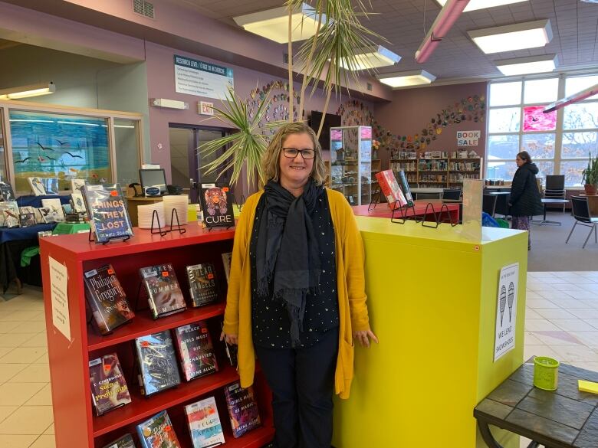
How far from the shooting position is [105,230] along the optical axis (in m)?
1.63

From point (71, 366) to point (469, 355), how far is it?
1480 mm

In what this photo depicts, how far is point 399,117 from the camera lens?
41.9 ft

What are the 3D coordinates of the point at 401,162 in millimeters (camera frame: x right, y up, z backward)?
(3050, 1828, -12805)

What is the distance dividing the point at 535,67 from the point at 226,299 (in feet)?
32.3

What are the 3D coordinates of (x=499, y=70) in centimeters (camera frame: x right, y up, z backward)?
(483, 369, -1035)

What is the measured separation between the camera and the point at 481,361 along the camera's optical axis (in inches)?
59.5

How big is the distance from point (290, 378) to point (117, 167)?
585 cm

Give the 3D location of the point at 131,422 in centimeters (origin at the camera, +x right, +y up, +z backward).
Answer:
(-66, -78, -169)

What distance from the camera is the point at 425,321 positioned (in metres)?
1.64

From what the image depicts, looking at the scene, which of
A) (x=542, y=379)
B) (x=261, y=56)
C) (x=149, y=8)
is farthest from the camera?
(x=261, y=56)

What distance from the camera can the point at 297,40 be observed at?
6.14m

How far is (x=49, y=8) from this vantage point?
5.00 m

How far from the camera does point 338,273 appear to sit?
174cm

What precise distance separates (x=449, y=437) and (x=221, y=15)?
21.1 ft

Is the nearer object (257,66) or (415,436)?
(415,436)

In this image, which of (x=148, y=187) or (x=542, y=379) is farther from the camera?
(x=148, y=187)

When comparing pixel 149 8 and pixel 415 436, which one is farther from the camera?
pixel 149 8

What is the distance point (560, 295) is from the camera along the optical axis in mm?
4699

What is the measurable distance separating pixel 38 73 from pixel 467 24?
7.74 m

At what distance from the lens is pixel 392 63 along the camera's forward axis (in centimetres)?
784

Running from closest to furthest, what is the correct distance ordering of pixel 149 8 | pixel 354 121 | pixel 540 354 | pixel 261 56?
pixel 540 354 → pixel 149 8 → pixel 261 56 → pixel 354 121

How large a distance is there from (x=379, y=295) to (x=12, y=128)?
18.7ft
